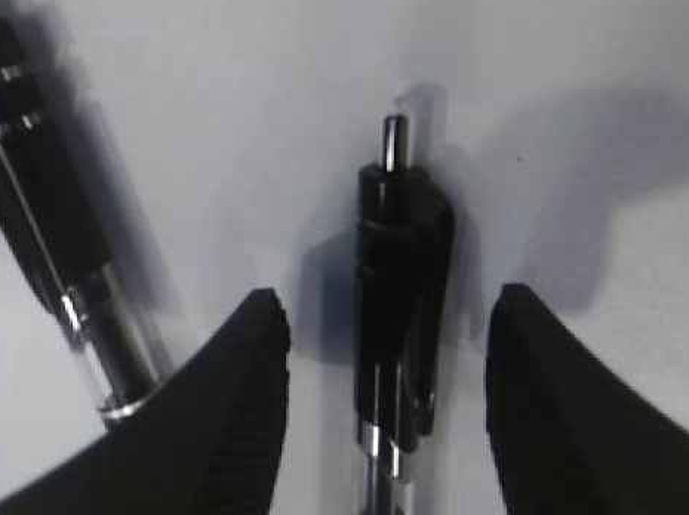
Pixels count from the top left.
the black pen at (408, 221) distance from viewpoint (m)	0.11
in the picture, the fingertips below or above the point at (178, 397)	above
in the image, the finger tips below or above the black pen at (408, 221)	below
